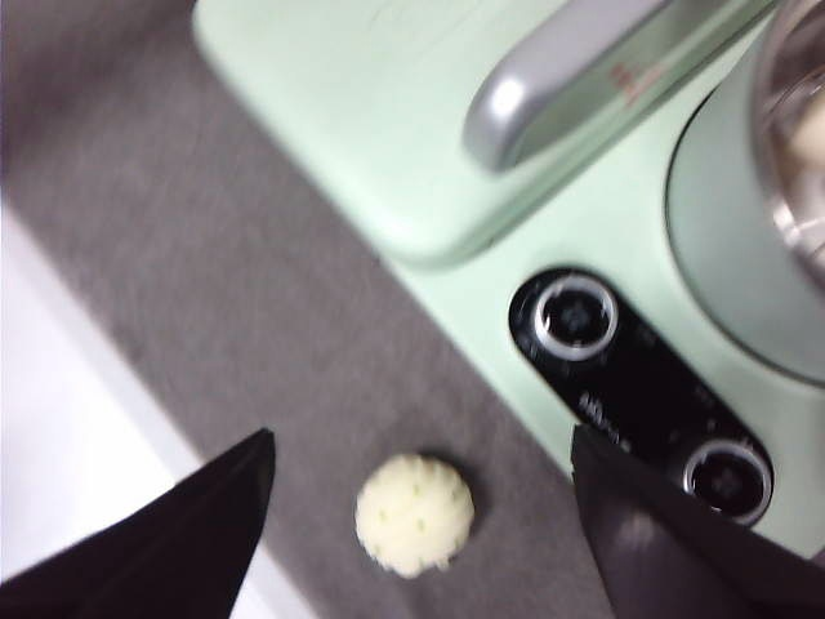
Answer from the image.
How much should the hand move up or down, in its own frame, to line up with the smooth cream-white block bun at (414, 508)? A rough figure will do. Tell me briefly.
Move the gripper 4 inches down.
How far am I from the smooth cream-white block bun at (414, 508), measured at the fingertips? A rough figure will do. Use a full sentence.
The smooth cream-white block bun at (414, 508) is located 6 inches from the end effector's fingertips.
